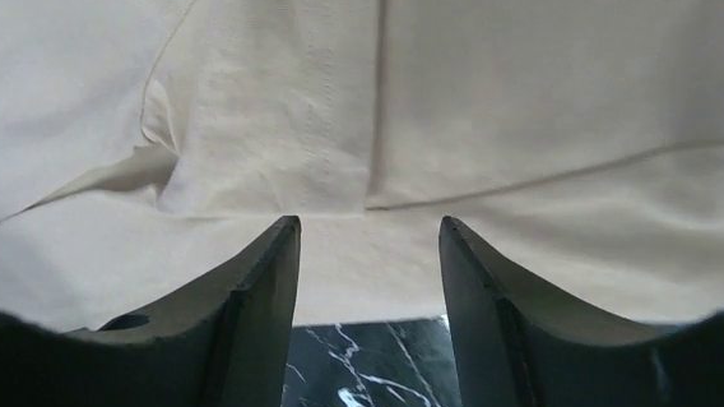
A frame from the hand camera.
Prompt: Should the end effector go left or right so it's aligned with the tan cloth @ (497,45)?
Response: right

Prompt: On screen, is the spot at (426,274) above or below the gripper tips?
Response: below

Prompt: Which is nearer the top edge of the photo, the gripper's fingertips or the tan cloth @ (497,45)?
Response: the tan cloth @ (497,45)

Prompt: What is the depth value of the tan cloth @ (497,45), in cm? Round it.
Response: 15

